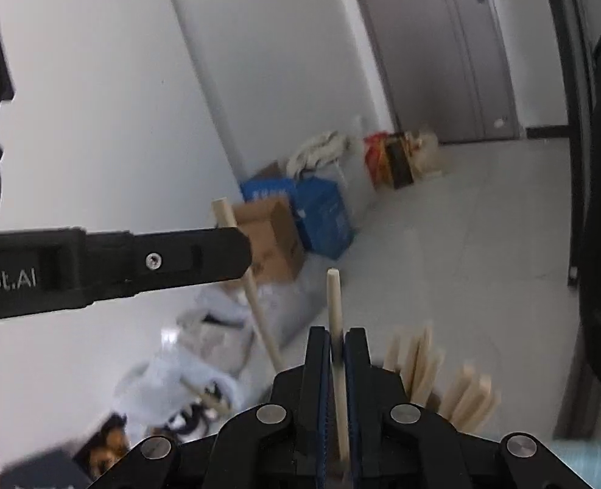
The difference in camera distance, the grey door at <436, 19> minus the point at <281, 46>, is 0.28 metres.
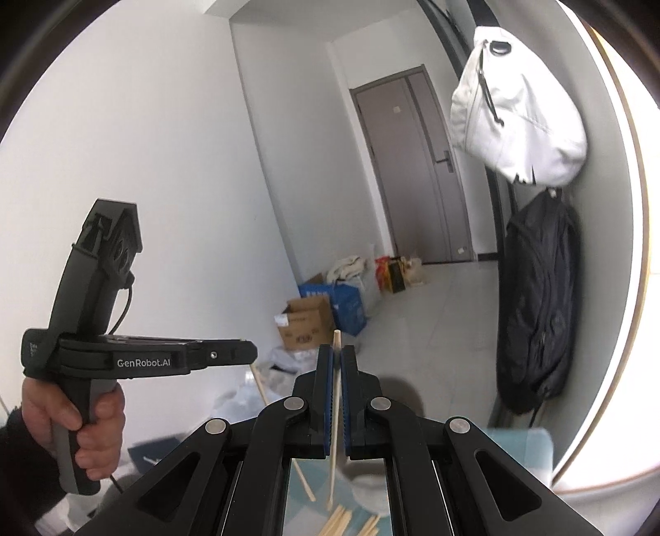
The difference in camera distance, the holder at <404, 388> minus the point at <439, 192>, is -1.89 metres.
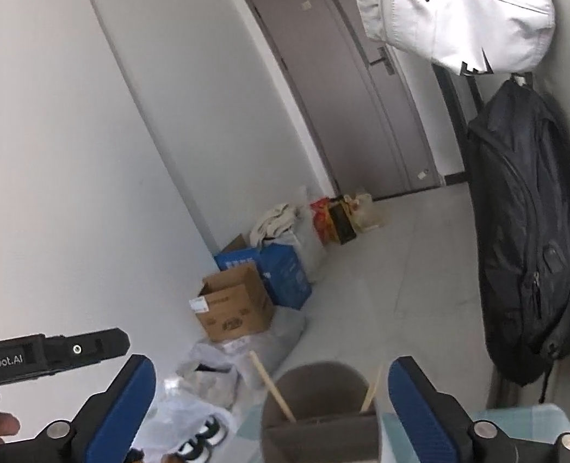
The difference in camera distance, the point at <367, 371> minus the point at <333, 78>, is -1.28 metres.
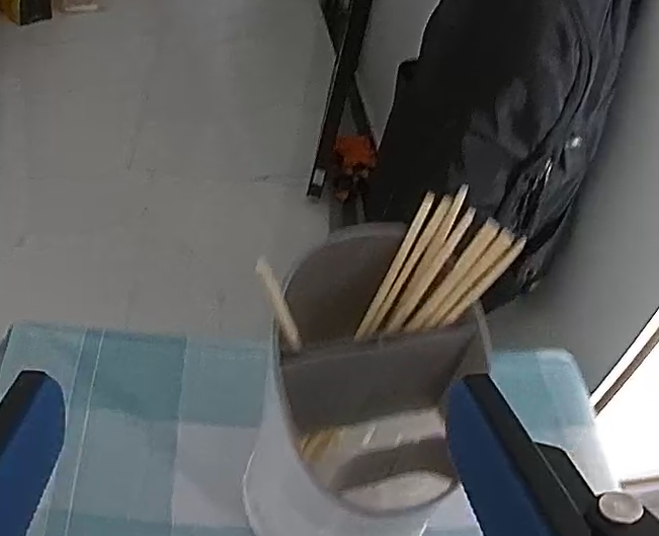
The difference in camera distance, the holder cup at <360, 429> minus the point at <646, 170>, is -0.18 metres.
